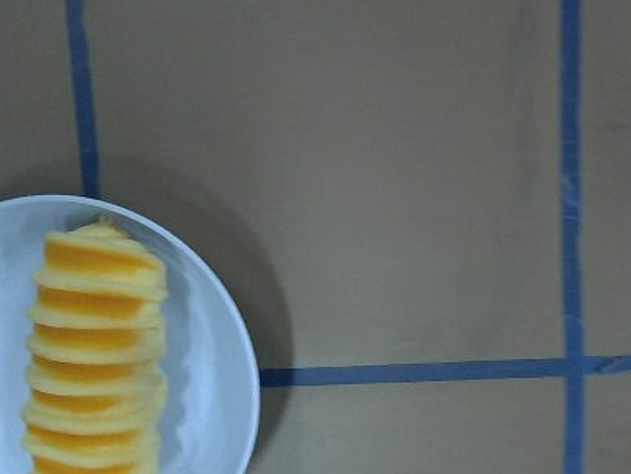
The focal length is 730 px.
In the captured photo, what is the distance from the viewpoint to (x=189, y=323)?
0.386 meters

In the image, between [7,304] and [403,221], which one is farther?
[7,304]

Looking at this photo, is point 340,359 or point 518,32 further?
point 340,359

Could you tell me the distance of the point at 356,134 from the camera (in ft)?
1.199

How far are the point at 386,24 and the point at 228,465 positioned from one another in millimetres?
233

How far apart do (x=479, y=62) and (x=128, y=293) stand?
0.200 metres

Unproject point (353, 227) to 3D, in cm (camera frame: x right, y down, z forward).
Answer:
(1.9, -0.5, 37.1)

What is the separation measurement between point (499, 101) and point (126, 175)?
19.2 cm

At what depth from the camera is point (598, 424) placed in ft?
1.194

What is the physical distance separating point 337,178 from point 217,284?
0.079 m

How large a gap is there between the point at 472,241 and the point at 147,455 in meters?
0.195

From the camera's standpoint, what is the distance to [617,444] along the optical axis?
36.4 cm

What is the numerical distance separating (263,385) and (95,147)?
0.491ft

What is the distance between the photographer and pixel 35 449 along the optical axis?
1.191 feet

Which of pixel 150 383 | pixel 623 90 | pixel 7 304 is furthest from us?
pixel 7 304

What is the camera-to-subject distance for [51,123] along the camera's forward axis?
0.389 metres

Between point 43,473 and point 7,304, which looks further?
point 7,304

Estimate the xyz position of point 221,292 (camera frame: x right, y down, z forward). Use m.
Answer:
(-0.045, 0.027, 0.355)

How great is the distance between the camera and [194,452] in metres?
0.391

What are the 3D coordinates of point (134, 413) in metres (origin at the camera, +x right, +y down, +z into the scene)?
(-0.088, 0.086, 0.361)

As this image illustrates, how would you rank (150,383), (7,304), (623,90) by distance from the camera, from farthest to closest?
1. (7,304)
2. (150,383)
3. (623,90)

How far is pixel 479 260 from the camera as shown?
364 millimetres

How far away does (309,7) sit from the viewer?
0.362 m
